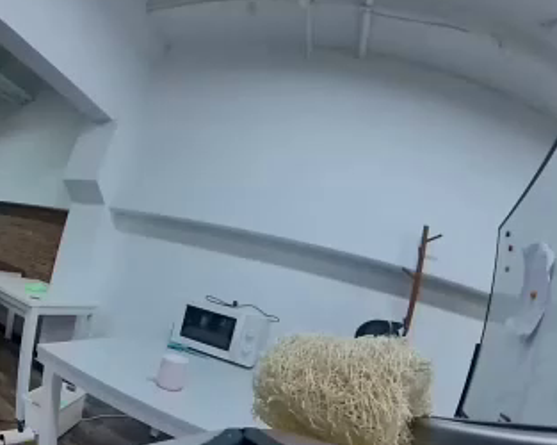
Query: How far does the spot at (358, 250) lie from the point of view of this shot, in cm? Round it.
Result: Around 156 cm.
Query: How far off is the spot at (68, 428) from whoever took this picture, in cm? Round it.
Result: Around 94 cm.
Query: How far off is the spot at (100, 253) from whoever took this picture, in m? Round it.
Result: Around 1.78 m.
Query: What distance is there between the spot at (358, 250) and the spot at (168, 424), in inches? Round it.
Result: Around 53 in.
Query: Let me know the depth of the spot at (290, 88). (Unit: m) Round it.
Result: Around 2.01 m.
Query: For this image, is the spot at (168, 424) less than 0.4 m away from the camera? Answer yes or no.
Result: No.
